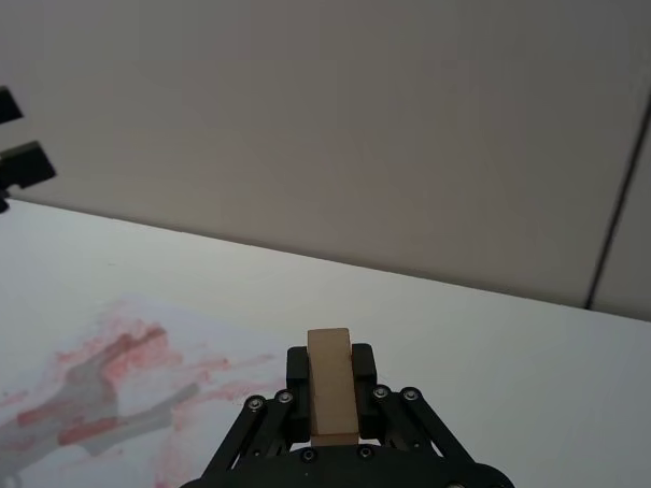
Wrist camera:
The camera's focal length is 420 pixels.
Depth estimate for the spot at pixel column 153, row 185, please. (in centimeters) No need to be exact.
55 cm.
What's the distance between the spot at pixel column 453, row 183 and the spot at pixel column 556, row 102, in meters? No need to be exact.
0.10 m.
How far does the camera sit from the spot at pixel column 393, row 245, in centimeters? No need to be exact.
45 cm.
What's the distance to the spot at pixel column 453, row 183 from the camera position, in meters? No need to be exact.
0.40 m.
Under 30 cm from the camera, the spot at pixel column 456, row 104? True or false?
False.
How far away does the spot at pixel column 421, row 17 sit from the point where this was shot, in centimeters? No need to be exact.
35 cm.
